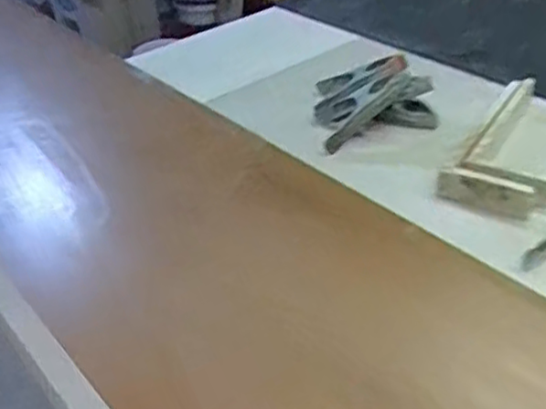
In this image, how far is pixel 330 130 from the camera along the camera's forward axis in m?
1.060

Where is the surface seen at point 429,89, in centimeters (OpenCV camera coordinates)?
(23.9, -17.7, 102.9)

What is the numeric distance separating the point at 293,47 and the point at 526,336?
2.566 feet

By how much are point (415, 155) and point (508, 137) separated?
15.5 cm

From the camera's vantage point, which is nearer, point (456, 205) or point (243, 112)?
point (456, 205)

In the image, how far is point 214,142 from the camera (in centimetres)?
98.7

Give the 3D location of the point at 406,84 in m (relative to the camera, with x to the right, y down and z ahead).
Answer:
(0.200, -0.180, 1.011)

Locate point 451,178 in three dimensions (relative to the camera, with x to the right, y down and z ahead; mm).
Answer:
(235, -34, 889)

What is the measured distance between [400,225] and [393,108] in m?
0.283

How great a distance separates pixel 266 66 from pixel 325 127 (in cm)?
27.6

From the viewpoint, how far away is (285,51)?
1319 millimetres

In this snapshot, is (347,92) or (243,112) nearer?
(347,92)

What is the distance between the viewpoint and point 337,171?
3.483 feet

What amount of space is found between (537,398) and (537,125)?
1.612ft

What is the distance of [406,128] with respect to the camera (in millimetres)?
1052

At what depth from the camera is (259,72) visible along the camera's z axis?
1258 mm

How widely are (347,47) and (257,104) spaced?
0.204 m

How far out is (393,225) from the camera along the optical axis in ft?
2.667

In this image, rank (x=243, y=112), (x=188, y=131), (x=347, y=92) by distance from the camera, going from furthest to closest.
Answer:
(x=243, y=112), (x=347, y=92), (x=188, y=131)

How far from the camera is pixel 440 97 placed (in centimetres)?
104.1

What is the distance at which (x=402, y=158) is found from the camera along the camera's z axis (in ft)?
3.520

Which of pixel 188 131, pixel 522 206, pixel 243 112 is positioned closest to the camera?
pixel 522 206

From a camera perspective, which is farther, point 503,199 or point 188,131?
point 188,131
